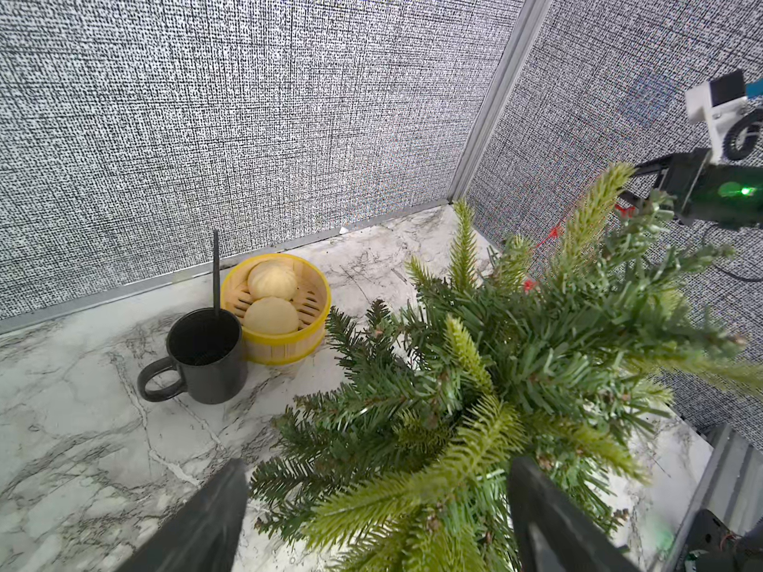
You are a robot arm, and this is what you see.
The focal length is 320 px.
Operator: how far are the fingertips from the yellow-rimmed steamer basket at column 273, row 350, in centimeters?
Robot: The gap between the jaw tips and the yellow-rimmed steamer basket at column 273, row 350 is about 37.8 cm.
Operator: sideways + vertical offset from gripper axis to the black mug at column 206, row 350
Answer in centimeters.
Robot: The sideways and vertical offset from the gripper's axis to the black mug at column 206, row 350 is 21.6 cm to the left and 16.6 cm down.
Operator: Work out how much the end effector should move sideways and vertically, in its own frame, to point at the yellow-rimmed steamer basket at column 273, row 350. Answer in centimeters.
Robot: To line the gripper up with the yellow-rimmed steamer basket at column 273, row 350 in its own frame, it should move 13.6 cm to the left and 18.3 cm down.
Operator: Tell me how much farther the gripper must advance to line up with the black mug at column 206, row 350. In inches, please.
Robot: Only counting the approach direction, the black mug at column 206, row 350 is forward of the fingertip plane by 11.0 in.
